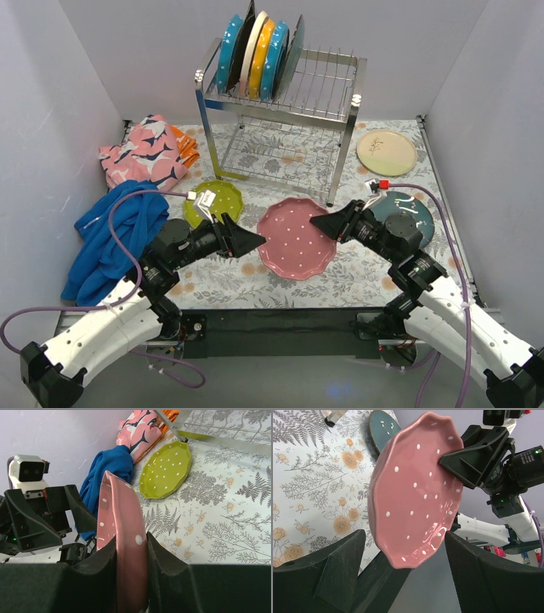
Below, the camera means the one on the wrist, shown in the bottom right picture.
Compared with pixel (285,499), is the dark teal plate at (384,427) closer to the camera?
no

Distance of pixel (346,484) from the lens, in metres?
0.391 m

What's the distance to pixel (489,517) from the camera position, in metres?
0.746 m

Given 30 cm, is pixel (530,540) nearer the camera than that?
no

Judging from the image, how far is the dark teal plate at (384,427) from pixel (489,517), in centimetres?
58.2 cm

